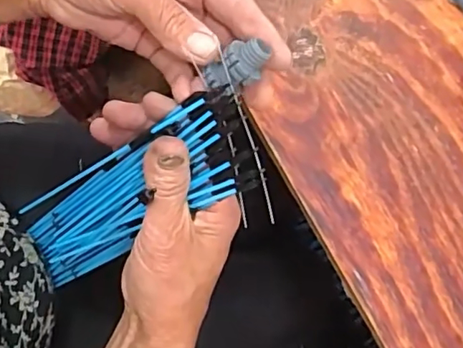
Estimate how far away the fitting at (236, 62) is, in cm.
28.2
